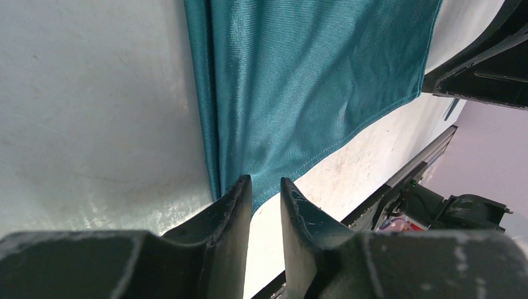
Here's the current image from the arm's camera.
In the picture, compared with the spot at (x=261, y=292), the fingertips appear higher.
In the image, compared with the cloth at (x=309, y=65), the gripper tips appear lower.
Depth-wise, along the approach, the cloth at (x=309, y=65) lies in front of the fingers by 48 mm.
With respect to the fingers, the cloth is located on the right.
